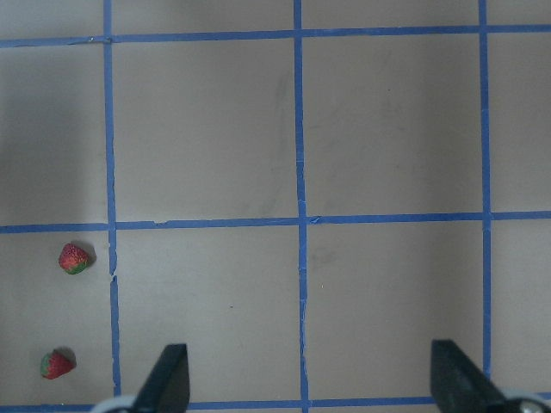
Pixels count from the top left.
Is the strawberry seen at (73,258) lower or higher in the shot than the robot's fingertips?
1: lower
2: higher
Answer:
2: higher
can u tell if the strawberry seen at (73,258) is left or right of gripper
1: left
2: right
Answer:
1: left
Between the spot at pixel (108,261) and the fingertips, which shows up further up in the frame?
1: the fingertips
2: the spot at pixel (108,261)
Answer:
2: the spot at pixel (108,261)
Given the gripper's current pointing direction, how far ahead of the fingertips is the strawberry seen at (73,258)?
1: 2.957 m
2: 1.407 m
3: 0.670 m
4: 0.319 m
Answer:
4: 0.319 m
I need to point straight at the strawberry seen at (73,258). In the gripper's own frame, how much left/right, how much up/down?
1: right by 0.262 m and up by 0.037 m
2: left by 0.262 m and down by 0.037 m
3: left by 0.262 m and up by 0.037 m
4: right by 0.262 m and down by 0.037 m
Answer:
2: left by 0.262 m and down by 0.037 m
